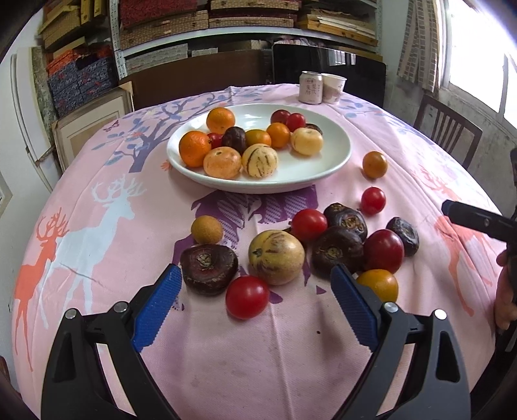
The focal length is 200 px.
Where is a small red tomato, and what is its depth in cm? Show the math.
Pixel: (248, 292)
Edge pixels: (225, 297), (269, 297)
Apparent span = 269 - 225 = 44 px
Physical span ≈ 2.8 cm
Depth = focal length * physical span / apparent span = 200 * 2.8 / 44 = 12.7 cm
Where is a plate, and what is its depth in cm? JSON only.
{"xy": [297, 171], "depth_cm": 23.4}
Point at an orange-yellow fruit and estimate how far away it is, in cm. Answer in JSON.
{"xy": [221, 118], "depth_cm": 28.0}
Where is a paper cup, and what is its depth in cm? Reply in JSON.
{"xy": [332, 83], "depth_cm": 42.3}
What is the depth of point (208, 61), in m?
0.89
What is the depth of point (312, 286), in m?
0.14
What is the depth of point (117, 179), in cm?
24.8
